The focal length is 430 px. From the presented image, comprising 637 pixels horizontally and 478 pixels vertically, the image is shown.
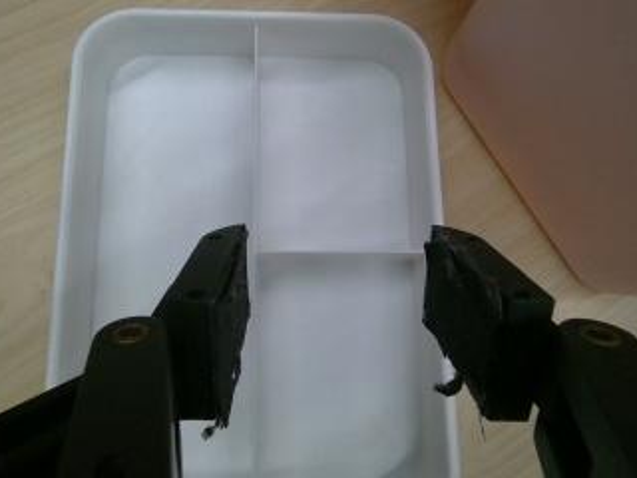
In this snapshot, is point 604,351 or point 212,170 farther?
point 212,170

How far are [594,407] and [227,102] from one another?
0.197 metres

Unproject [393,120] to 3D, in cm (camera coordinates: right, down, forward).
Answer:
(3.7, -5.9, 21.8)

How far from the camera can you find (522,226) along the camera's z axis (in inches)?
8.39

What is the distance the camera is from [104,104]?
206 mm

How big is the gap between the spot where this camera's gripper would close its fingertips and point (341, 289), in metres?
0.089

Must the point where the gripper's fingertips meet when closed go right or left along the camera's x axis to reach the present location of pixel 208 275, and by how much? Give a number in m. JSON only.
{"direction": "left", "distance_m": 0.026}

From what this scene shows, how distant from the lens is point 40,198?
197mm

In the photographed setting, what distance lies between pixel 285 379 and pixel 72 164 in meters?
0.130

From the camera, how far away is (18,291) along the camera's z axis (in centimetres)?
18.9

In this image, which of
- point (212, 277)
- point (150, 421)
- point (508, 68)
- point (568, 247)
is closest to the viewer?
point (150, 421)

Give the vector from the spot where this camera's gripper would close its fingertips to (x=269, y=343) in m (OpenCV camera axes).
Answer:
(-0.027, 0.039, 0.080)

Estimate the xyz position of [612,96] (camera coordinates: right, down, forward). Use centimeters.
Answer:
(9.4, -4.6, 14.1)

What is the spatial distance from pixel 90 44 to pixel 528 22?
0.182 m

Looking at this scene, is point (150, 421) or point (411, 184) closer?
point (150, 421)

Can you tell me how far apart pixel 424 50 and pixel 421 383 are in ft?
0.496

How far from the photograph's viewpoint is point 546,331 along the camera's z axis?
75 mm

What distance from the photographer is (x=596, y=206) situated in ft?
0.560

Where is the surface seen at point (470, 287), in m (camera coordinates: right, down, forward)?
(0.029, 0.009, 0.085)

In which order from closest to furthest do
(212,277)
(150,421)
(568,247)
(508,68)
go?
1. (150,421)
2. (212,277)
3. (508,68)
4. (568,247)

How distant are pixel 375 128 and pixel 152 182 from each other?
0.366 ft

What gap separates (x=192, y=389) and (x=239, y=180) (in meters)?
0.142

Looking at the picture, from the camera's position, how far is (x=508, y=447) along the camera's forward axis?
0.196 metres

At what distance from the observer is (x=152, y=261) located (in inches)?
7.72

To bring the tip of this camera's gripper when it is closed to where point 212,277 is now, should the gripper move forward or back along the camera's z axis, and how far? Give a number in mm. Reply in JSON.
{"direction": "back", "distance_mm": 33}

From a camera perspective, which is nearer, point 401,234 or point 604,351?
point 604,351

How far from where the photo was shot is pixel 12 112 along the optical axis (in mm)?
202
